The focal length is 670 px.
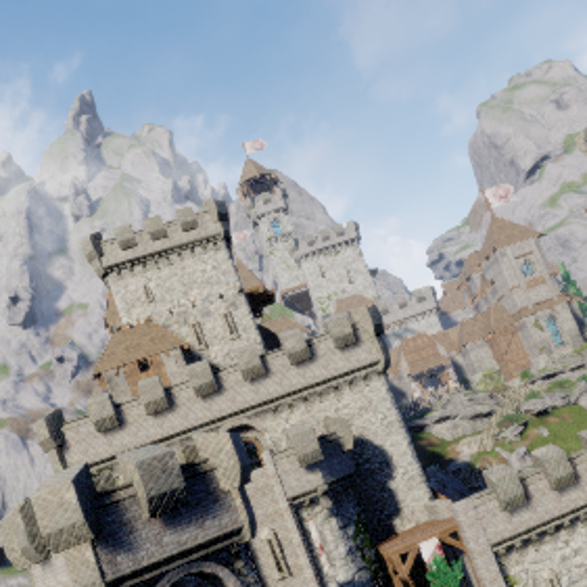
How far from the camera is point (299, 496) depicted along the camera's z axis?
3499cm

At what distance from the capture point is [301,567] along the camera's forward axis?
112 ft

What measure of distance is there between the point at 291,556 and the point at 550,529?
13.9 m

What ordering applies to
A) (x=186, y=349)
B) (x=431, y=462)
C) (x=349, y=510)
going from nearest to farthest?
(x=349, y=510), (x=186, y=349), (x=431, y=462)

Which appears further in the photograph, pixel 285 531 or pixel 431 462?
pixel 431 462

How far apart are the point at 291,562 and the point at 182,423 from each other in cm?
1075

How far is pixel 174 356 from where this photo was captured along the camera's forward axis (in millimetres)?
51567

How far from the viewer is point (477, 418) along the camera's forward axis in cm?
7340

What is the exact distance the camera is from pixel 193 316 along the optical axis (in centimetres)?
5486

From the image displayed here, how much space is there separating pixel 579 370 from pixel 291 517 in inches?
2085

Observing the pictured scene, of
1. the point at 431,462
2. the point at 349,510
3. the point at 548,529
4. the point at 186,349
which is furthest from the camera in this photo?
the point at 431,462

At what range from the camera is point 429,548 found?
33.2m

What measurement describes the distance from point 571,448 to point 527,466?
513 cm

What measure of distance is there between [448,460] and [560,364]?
787 inches

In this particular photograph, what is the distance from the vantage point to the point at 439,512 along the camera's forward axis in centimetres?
3685

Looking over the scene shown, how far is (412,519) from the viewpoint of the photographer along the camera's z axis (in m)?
39.1

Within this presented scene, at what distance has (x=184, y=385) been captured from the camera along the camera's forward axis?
1599 inches

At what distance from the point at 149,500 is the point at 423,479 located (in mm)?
23974

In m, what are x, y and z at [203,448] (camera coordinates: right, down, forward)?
(-2.97, 5.37, 22.46)

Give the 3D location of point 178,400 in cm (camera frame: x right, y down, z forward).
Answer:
(-675, 668, 4033)

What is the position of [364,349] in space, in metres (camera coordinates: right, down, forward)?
(4.60, 3.83, 41.83)

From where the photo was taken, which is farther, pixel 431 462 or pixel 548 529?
pixel 431 462
